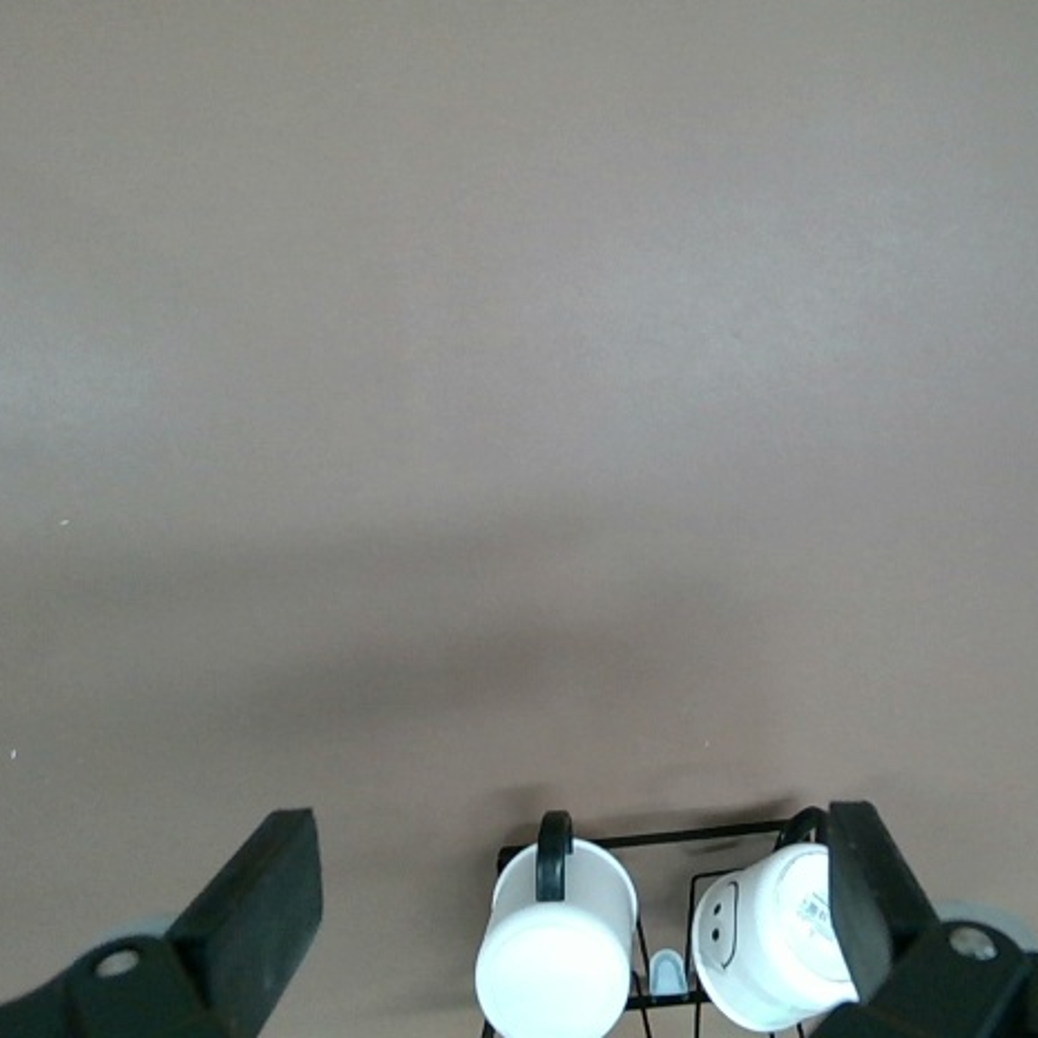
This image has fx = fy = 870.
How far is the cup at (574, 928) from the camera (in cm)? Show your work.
Physical size: about 8.3 cm
Endpoints: (490, 920), (632, 935)
Size in pixels = sqrt((632 - 490)^2 + (935 - 920)^2) = 143 px
Distance from the camera = focal length * physical size / size in pixels = 870 * 8.3 / 143 = 50.5 cm
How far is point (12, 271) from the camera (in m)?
0.57
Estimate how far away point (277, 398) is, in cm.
58.3
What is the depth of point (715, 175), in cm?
56.5
